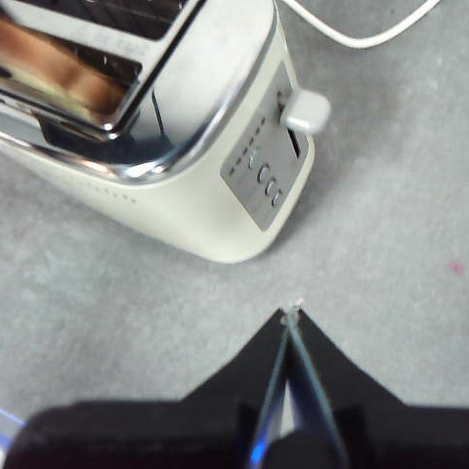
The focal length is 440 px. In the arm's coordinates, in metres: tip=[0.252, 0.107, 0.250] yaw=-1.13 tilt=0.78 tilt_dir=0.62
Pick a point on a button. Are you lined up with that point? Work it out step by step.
Button: at (264, 173)
Going straight down, the gripper lands at: (347, 389)
Error right in the image ≈ -0.046 m
Error up in the image ≈ 0.136 m
Image right, in the arm's axes = (cos(yaw), sin(yaw)) = (cos(-1.13), sin(-1.13)) = (0.427, -0.904)
Image up, in the arm's axes = (-sin(yaw), cos(yaw)) = (0.904, 0.427)
Move = error right × image right + error up × image up = -0.046 × (0.427, -0.904) + 0.136 × (0.904, 0.427) = (0.103, 0.100) m
New position = tip + move = (0.252, 0.107) + (0.103, 0.100) = (0.355, 0.207) m
Distance to move = √(0.103² + 0.100²) = 0.144 m
Lined up (within 0.02 m)? 0.144 ≥ 0.02, so no
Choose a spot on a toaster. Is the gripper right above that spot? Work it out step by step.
Toaster: at (164, 111)
Going straight down, the gripper lands at: (347, 389)
Error right in the image ≈ -0.083 m
Error up in the image ≈ 0.131 m
Image right, in the arm's axes = (cos(yaw), sin(yaw)) = (cos(-1.13), sin(-1.13)) = (0.427, -0.904)
Image up, in the arm's axes = (-sin(yaw), cos(yaw)) = (0.904, 0.427)
Move = error right × image right + error up × image up = -0.083 × (0.427, -0.904) + 0.131 × (0.904, 0.427) = (0.083, 0.131) m
New position = tip + move = (0.252, 0.107) + (0.083, 0.131) = (0.335, 0.238) m
Distance to move = √(0.083² + 0.131²) = 0.155 m
Lined up (within 0.02 m)? 0.155 ≥ 0.02, so no
